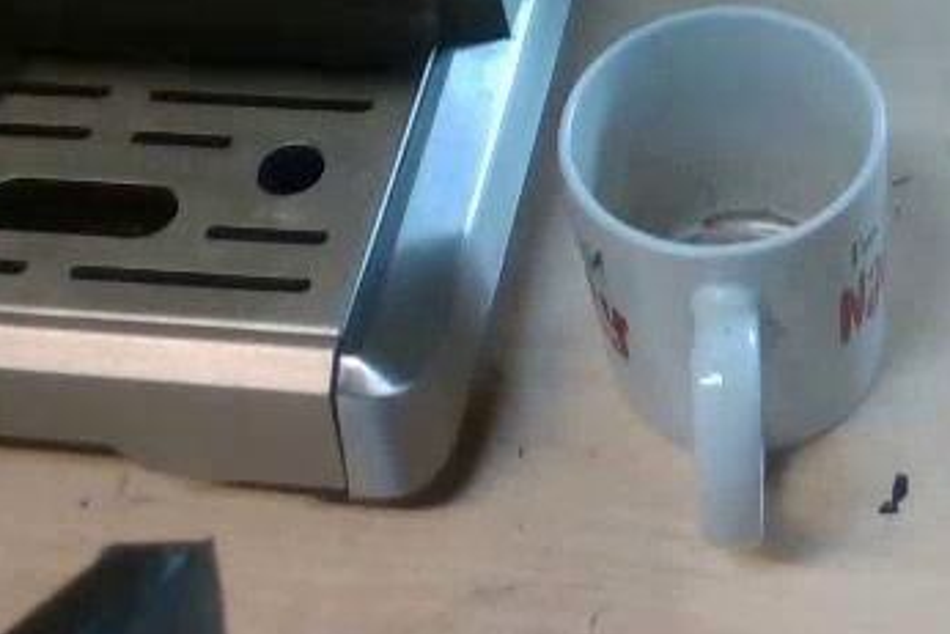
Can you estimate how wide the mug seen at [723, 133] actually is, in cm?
7.5 centimeters
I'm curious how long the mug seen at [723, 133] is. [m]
0.136 meters
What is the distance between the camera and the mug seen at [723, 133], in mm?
463 millimeters
